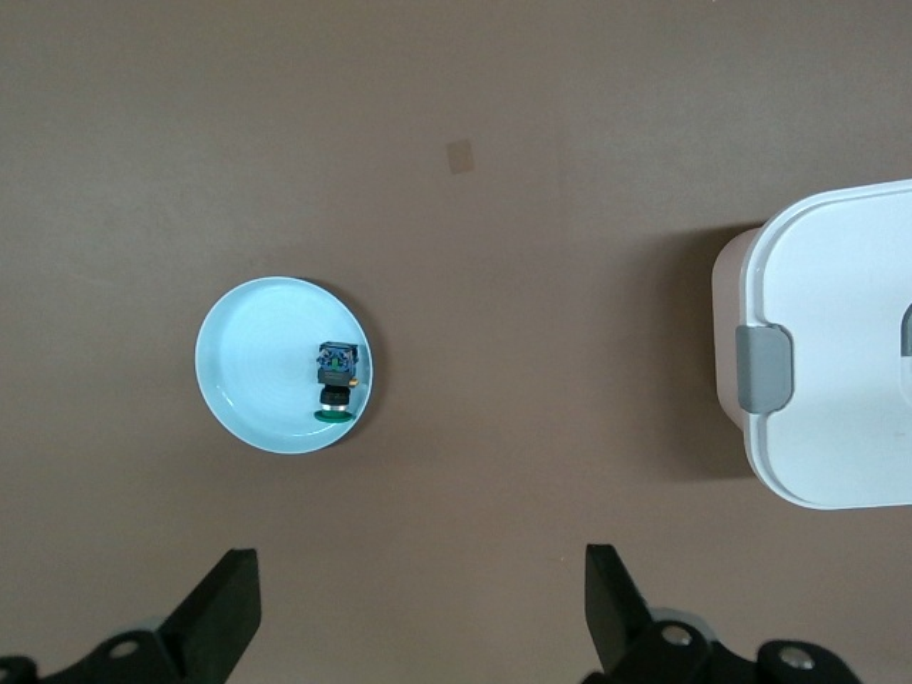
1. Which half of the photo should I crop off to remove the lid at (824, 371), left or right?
right
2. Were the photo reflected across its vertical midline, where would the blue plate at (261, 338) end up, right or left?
right
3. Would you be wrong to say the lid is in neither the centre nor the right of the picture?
yes
